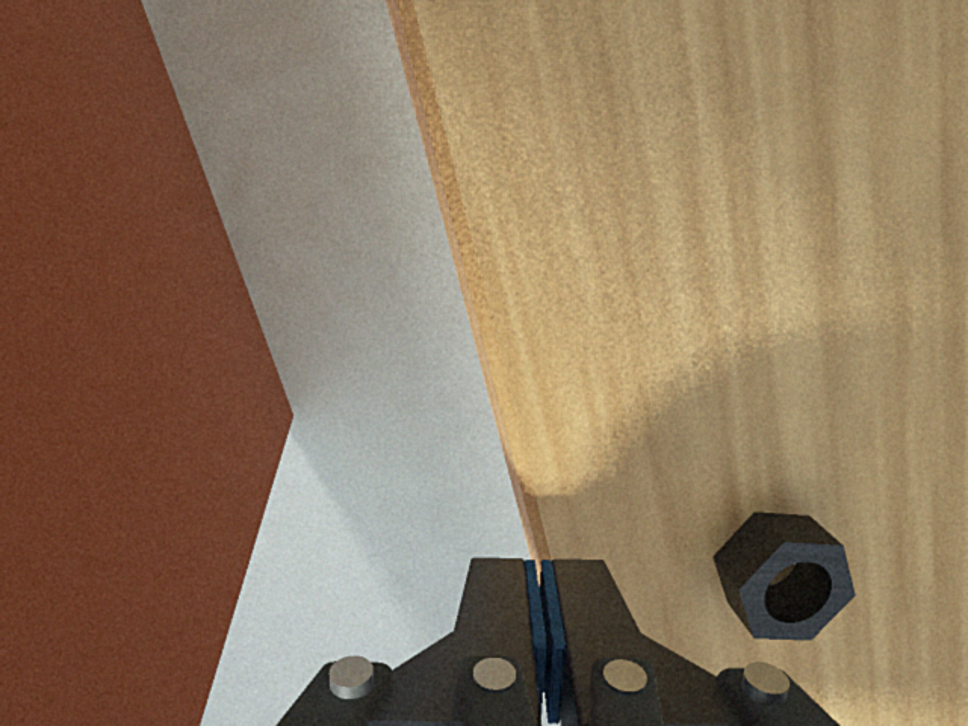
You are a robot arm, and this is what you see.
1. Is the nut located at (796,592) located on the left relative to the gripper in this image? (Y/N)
N
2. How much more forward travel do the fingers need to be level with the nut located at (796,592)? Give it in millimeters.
22mm
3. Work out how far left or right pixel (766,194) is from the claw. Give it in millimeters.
Right: 36mm
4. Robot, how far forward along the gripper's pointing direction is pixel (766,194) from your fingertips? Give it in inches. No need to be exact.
1in
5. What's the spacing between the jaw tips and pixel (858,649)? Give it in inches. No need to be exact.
3in
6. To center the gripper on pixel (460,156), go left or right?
Left
